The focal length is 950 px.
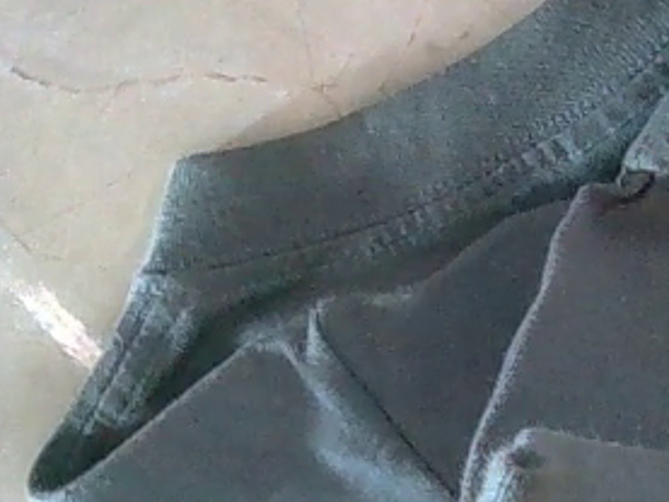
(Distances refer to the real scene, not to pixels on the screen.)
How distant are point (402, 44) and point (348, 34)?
0.038 feet

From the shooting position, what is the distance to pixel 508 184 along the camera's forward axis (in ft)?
0.69

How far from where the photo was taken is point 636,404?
0.19 meters

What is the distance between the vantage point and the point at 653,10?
7.83 inches

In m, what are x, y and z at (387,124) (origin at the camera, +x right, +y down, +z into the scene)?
(0.012, -0.028, 0.210)

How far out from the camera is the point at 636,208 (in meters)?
0.19

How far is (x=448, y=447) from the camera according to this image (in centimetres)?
20.6

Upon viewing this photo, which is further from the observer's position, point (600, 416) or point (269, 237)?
point (269, 237)

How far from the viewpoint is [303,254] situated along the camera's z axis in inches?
8.42

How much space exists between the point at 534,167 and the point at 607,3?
0.04 meters

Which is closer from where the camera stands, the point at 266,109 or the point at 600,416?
the point at 600,416

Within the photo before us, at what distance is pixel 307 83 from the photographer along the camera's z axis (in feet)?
0.69

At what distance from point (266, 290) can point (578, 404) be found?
73 mm

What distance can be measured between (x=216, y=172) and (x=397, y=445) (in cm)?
7.2

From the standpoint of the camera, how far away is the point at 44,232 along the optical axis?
22.1 cm

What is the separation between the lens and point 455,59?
207 millimetres

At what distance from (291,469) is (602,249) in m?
0.08

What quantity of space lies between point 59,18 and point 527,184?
107 mm

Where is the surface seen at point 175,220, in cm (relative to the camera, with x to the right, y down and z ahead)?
(-3.4, -0.6, 21.5)

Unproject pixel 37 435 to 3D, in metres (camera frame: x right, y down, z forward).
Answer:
(-0.068, 0.043, 0.228)
